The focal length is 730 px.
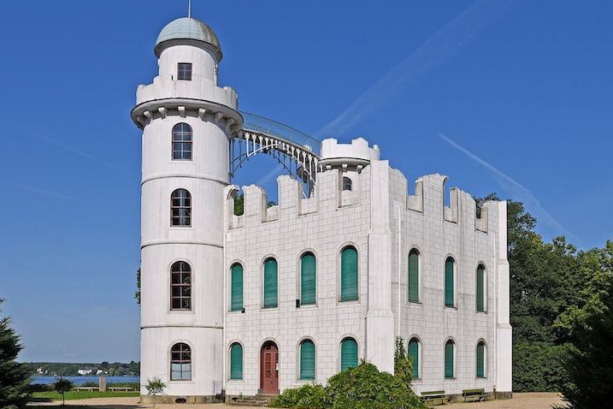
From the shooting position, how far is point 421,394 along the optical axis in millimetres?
31049

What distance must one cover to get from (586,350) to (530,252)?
1582 inches

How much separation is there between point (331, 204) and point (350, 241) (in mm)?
2110

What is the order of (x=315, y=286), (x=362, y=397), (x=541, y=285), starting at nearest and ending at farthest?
(x=362, y=397) → (x=315, y=286) → (x=541, y=285)

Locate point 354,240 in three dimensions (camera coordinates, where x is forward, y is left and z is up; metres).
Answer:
(31.37, -2.05, -1.56)

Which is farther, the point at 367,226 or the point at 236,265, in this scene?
the point at 236,265

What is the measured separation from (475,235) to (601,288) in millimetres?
12103

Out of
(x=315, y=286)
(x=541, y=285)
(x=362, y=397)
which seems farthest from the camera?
(x=541, y=285)

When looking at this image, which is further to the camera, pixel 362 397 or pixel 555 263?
pixel 555 263

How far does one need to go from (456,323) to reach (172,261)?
13925 mm

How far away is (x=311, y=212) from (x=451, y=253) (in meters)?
6.88

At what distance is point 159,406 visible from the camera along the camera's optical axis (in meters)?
32.5

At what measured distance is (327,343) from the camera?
104 feet

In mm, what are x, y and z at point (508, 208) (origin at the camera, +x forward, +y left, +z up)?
(52785, -14636, -277)

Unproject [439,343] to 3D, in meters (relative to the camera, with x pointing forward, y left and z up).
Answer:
(32.71, -5.96, -6.25)

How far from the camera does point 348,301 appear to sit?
3125cm

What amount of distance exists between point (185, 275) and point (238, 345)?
4.30 m

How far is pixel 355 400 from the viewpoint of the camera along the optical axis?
27.7 meters

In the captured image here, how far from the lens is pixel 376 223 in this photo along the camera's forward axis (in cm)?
3043

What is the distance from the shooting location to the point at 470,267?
116ft

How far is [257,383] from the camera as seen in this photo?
3465cm

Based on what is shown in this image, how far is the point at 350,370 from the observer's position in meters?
29.1

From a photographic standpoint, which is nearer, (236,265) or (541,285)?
(236,265)
